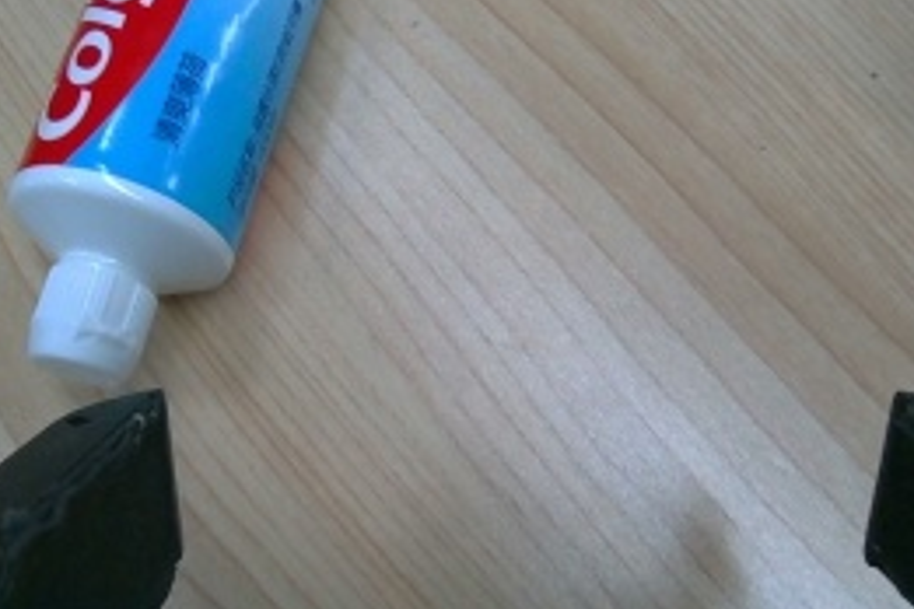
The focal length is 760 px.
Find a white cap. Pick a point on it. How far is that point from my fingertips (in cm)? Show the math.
Where the fingertips would meet: at (514, 422), depth ~ 11.2 cm
White cap: at (96, 302), depth ~ 12.1 cm
Forward = object depth - fingertip depth = 12.1 - 11.2 = 0.9 cm
Right of the fingertips ~ -6.6 cm
Down from the fingertips ~ -1.8 cm
Distance = sqrt(forward**2 + right**2 + down**2) = sqrt(0.9**2 + (-6.6)**2 + (-1.8)**2) = 6.9 cm
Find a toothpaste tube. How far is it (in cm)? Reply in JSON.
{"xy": [152, 138], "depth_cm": 12.1}
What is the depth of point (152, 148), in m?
0.121
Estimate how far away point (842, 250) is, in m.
0.146
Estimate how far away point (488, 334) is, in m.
0.145
